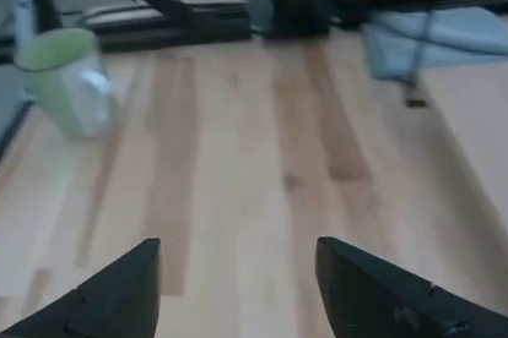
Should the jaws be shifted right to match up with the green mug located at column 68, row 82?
Nope

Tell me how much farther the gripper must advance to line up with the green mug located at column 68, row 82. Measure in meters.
~0.312 m

